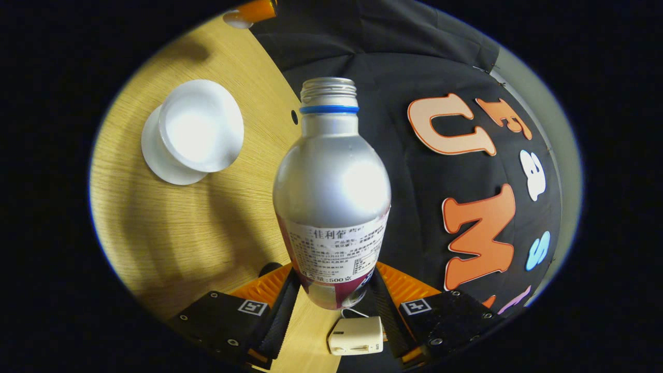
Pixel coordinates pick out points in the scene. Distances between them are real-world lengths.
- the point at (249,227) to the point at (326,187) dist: 186 mm
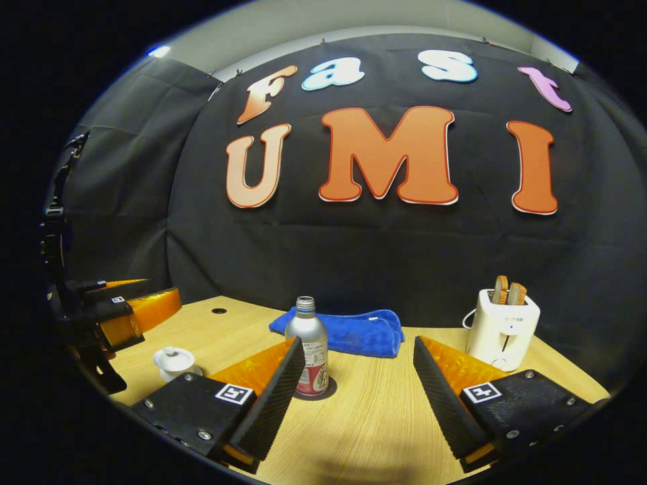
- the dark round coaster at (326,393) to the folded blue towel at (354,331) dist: 233 mm
